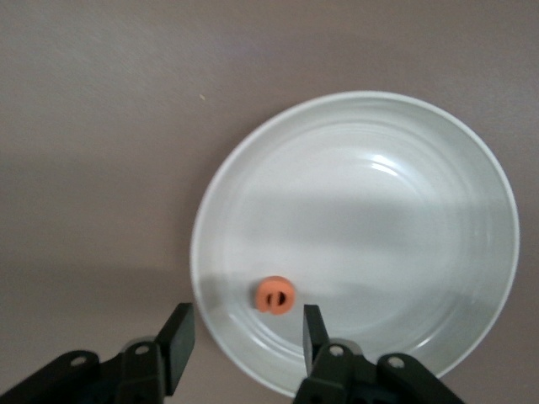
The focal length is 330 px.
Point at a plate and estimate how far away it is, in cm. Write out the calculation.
Position in the image: (379, 218)
Edges: (189, 262), (517, 217)
Size in the image = sqrt((517 - 189)^2 + (262 - 217)^2) = 331 px
Actual size ≈ 19.5 cm
Depth = focal length * actual size / size in the image = 330 * 19.5 / 331 = 19.4 cm
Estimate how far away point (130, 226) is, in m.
0.210
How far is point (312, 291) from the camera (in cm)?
21.6
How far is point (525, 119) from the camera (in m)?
0.205
